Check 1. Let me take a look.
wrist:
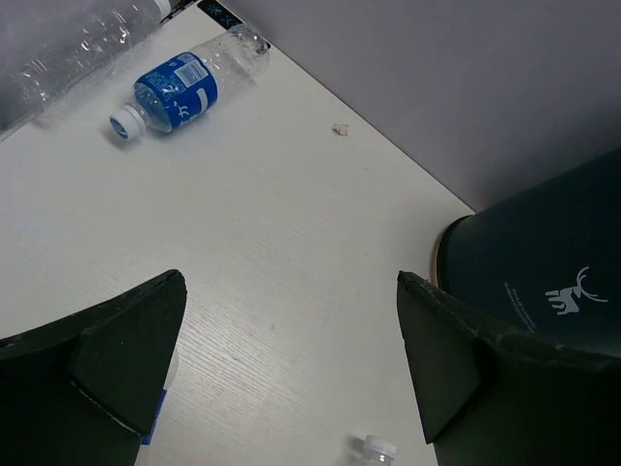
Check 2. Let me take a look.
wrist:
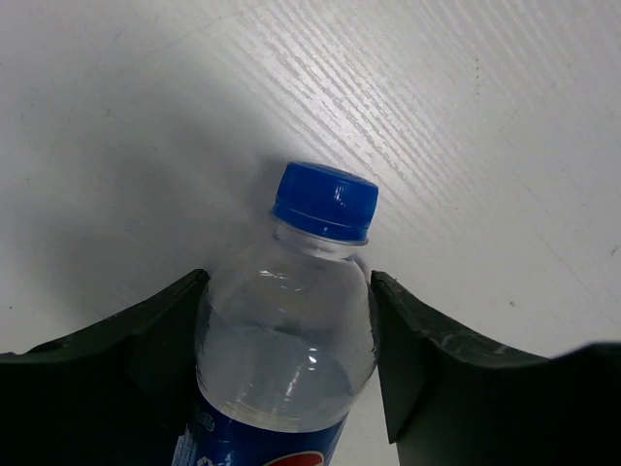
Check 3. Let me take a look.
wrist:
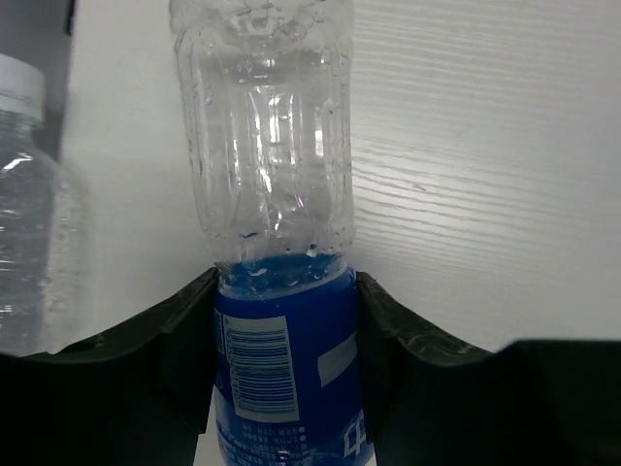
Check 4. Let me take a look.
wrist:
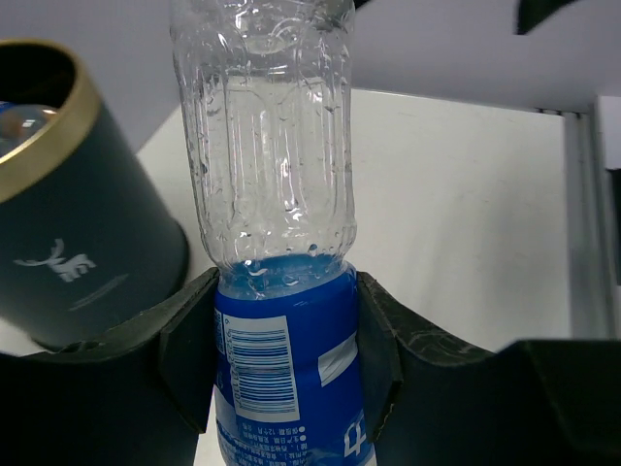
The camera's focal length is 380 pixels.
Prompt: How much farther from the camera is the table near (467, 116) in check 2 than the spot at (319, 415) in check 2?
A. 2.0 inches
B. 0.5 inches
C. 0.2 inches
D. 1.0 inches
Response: D

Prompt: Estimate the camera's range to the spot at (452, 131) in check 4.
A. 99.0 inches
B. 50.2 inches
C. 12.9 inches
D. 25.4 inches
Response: D

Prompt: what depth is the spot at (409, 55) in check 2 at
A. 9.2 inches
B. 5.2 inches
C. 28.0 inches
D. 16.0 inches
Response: B

